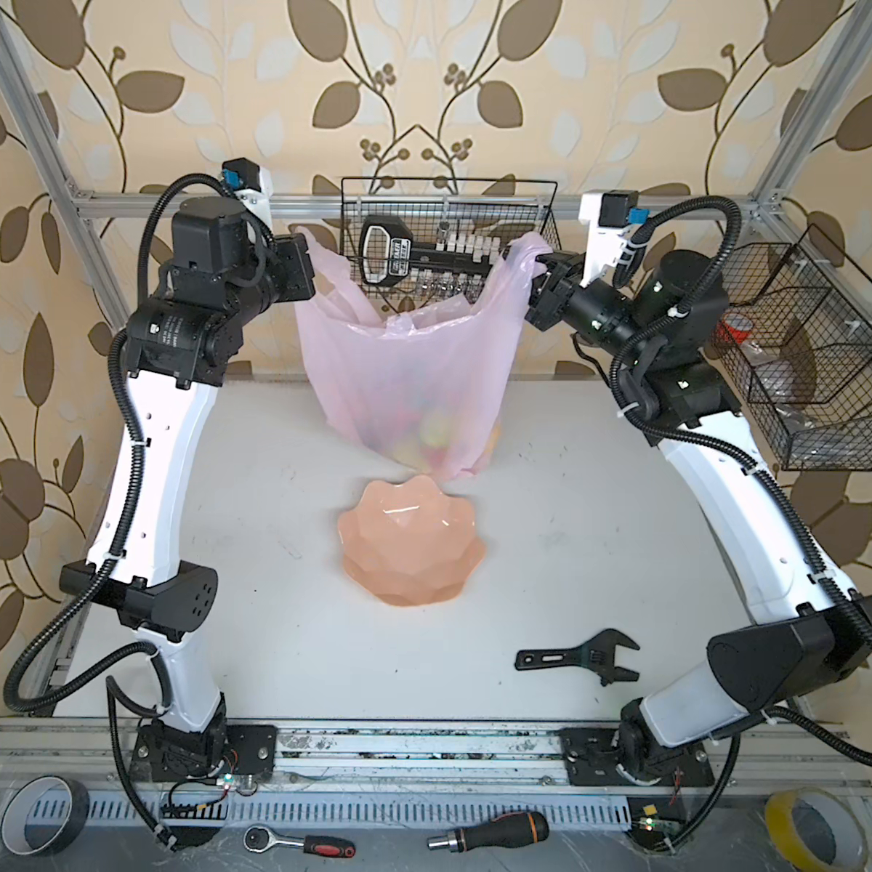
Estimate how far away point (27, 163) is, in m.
0.862
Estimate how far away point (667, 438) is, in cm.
50.5
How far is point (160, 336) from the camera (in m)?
0.446
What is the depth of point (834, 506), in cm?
79.9
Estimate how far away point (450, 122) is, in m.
0.842
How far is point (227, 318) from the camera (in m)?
0.466
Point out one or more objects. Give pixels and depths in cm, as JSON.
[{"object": "yellow tape roll", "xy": [810, 828], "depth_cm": 70.4}, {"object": "black orange screwdriver", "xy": [509, 828], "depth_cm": 69.0}, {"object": "black adjustable wrench", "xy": [599, 651], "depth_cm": 83.7}, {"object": "black tape roll", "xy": [40, 815], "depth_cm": 71.5}]
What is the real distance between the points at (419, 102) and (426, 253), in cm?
22.4
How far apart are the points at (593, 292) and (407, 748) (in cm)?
65.7
